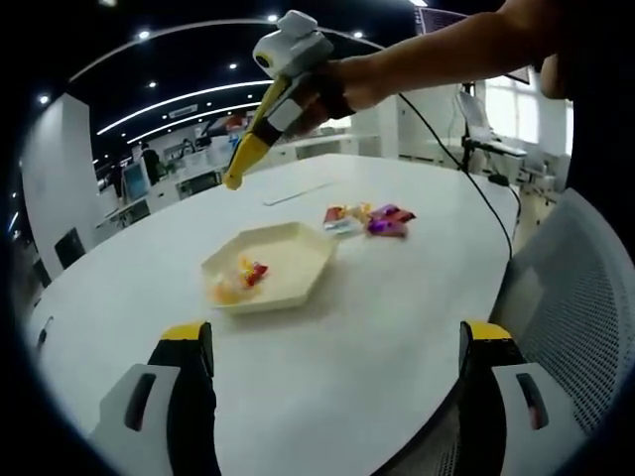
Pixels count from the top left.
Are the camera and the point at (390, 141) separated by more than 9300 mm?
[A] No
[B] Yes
[A] No

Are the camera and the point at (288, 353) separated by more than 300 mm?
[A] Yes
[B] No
[B] No

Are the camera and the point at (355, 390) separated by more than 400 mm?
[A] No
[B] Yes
[A] No

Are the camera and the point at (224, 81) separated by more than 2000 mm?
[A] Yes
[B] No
[A] Yes

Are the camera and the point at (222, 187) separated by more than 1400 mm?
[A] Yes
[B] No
[B] No

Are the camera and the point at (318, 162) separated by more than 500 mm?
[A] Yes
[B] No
[A] Yes

